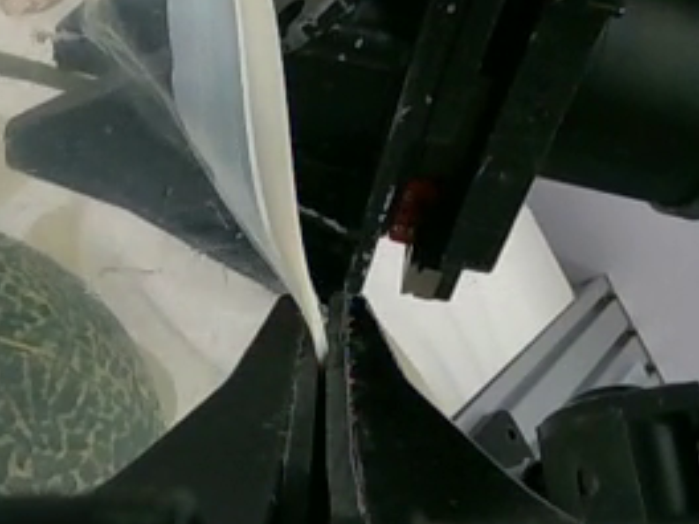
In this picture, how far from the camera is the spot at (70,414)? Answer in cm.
17.9 cm
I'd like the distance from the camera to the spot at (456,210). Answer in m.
0.186 m
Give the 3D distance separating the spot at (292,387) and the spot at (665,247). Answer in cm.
65.1 cm
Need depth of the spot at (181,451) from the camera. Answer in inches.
3.6 in
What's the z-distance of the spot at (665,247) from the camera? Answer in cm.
71.8 cm
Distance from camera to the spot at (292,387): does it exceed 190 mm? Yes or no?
no
